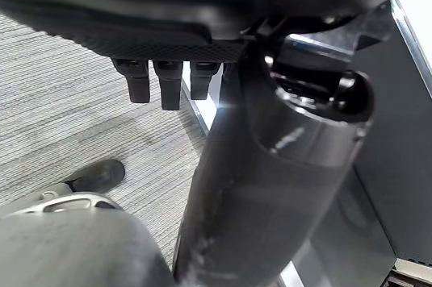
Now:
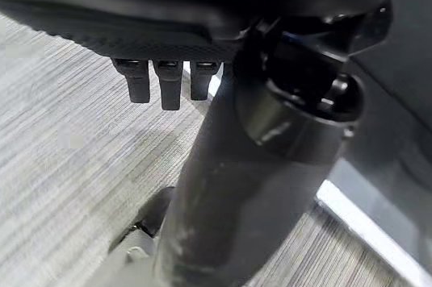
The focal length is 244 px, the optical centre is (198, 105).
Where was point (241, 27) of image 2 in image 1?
on the gripper
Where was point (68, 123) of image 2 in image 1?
[35, 62]
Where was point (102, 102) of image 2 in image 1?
[78, 56]
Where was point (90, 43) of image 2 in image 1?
on the gripper
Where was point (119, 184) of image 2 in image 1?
[65, 140]
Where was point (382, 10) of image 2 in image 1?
on the gripper
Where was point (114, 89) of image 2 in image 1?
hidden
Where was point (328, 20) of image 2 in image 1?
on the gripper
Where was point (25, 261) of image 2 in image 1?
out of view
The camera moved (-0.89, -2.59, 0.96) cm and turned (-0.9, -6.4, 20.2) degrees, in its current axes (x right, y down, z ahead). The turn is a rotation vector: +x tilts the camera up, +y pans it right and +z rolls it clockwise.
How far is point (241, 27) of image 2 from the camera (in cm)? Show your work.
In image 1: it moves with the camera, so can't triangulate
Depth by eye: about 6.4 cm
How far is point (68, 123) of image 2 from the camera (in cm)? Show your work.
In image 1: (35, 62)
Lens distortion: small
Without the rotation = (35, 62) rotated by (0.9, 6.4, -20.2) degrees = (66, 112)
Disparity in y = 112 - 123 = -11 px
Pixels from centre = 112 - 105 = 7 px
Depth = (focal length * move down - pixels from centre * move ahead) / disparity = (244 * (-2.59) - 7 * 0.96) / (-11) = (-631.96 - 6.72) / (-11) = -638.68 / (-11) = 58.1 cm
